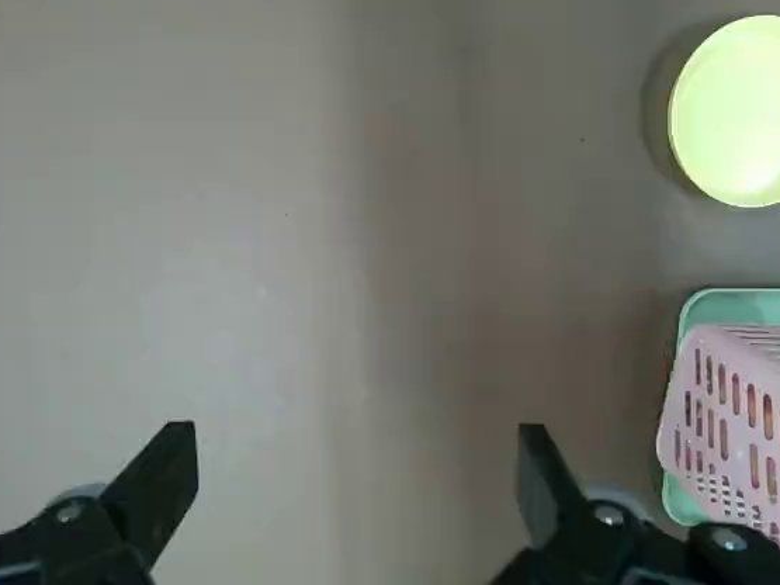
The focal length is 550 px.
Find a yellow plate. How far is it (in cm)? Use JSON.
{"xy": [754, 99], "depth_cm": 54.8}
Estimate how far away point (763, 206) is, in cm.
56.8
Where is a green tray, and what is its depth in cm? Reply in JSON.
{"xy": [766, 307], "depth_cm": 58.0}
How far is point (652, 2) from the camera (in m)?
0.53
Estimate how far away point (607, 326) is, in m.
0.57
